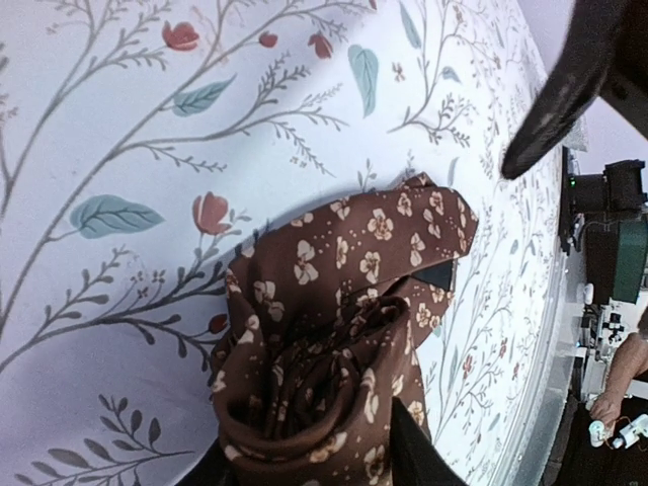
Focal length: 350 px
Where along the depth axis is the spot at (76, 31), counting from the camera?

Measured from the camera, the spot at (76, 31) is 6.3 cm away.

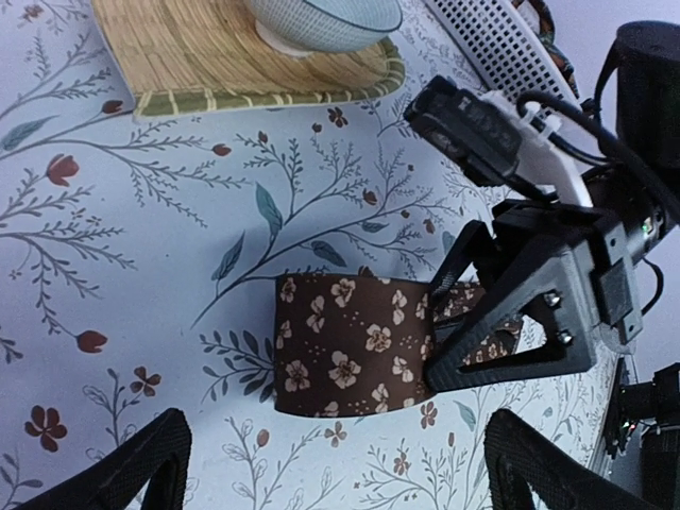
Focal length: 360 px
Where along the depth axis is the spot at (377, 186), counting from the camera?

Measured from the camera, the spot at (377, 186) is 23.4 cm away.

